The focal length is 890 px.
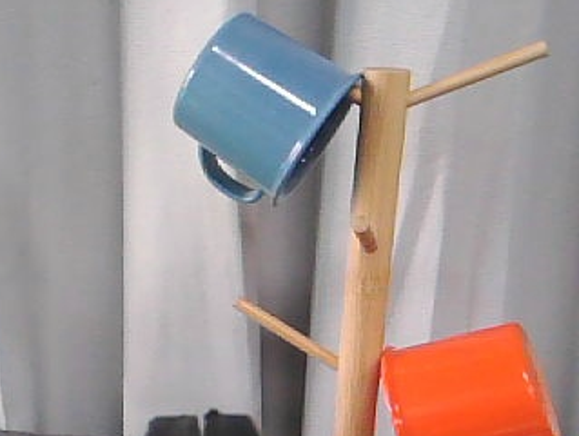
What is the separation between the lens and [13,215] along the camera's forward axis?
23.93 inches

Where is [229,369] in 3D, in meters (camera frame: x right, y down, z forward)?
(-0.041, 0.105, 0.614)

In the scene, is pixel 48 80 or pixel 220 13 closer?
pixel 220 13

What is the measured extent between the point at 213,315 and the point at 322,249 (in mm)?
87

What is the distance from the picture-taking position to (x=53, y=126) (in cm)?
60.9

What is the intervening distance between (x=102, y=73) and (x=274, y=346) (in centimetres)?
22.6

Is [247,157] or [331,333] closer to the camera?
[247,157]

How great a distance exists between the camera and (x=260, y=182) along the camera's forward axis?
426mm

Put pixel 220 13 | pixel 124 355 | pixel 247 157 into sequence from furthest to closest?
pixel 124 355 > pixel 220 13 > pixel 247 157

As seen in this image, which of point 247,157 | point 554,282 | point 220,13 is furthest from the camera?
point 554,282

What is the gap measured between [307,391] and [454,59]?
0.815 feet

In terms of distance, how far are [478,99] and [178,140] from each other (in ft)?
0.62

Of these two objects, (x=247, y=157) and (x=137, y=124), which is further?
(x=137, y=124)

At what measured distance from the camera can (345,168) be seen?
0.57m

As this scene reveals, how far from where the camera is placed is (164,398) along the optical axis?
635mm

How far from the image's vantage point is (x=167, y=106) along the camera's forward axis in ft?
1.91

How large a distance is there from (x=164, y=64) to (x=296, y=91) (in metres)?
0.20

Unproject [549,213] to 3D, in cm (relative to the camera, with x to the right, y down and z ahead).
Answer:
(16.1, -0.2, 58.3)

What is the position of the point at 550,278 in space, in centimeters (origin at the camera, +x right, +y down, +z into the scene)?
(16.7, 4.0, 59.8)

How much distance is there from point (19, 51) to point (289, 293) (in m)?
0.25

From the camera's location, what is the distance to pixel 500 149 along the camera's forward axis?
1.835ft

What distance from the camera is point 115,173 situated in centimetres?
62.2

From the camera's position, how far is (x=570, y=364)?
61.2 cm
